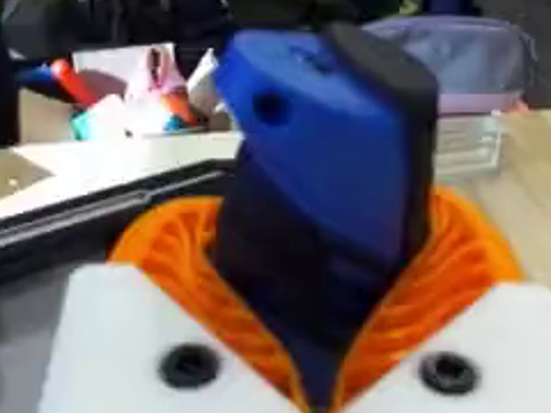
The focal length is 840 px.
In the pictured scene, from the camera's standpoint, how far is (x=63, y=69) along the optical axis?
1.210m

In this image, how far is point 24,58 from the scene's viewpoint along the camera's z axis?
8.274 feet

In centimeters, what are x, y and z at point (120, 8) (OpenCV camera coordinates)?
(-53.2, -68.5, 285.8)

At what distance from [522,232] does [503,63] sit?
0.207 metres

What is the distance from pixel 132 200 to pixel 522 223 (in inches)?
22.88

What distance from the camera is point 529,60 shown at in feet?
3.015

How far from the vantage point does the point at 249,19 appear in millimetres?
2821

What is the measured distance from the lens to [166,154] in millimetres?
914

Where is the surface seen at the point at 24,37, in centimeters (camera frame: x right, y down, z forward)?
(-76.0, -51.3, 253.1)

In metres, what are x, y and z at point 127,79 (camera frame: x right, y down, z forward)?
(-0.206, -0.179, 1.166)

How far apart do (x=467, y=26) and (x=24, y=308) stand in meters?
0.693

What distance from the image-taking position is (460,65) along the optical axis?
2.932 feet

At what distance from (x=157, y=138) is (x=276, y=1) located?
212.9 centimetres

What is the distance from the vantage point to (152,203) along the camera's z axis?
31.1 centimetres

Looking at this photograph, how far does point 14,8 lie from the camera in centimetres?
259.9

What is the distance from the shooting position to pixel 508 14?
3.580 m
